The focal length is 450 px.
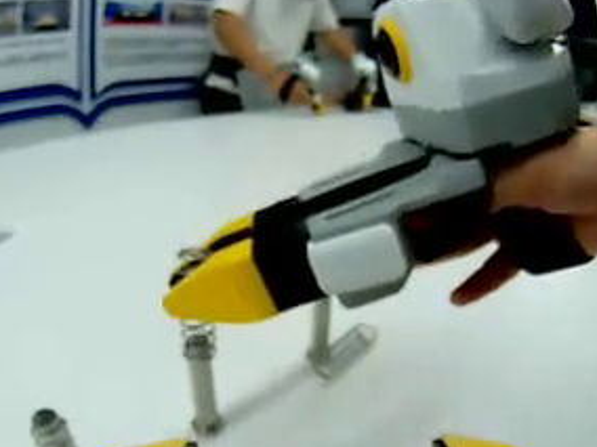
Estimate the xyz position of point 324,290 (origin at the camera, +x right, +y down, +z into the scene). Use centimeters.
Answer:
(0.9, 2.3, 15.2)

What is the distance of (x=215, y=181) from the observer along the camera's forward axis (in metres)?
0.646

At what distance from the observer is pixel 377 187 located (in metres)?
0.197

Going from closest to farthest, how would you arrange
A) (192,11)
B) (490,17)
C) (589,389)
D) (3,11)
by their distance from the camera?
1. (490,17)
2. (589,389)
3. (3,11)
4. (192,11)

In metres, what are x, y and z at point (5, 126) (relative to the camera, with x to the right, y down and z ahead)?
(-1.416, -0.473, 1.789)

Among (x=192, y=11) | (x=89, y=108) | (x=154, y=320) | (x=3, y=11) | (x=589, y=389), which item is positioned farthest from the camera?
(x=192, y=11)

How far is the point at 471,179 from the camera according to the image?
0.463 ft

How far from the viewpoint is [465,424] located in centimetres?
21.6

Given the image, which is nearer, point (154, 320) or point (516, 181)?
point (516, 181)

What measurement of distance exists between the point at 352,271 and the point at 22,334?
258 mm

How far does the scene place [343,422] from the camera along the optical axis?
0.222m

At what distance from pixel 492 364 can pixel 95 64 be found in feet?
7.706

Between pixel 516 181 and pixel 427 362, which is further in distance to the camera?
pixel 427 362

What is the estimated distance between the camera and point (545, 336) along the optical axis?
295 mm

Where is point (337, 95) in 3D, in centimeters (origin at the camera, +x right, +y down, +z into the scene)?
(14.3, -47.7, 161.2)

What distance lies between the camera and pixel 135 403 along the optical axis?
0.224 metres

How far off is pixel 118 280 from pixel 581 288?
1.396 feet

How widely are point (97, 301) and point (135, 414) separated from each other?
0.135 m

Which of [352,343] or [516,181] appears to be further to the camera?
[352,343]

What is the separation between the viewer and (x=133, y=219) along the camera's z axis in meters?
0.490

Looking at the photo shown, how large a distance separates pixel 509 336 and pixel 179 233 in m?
0.330

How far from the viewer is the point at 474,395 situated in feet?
0.784

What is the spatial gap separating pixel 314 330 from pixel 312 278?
12.1 cm
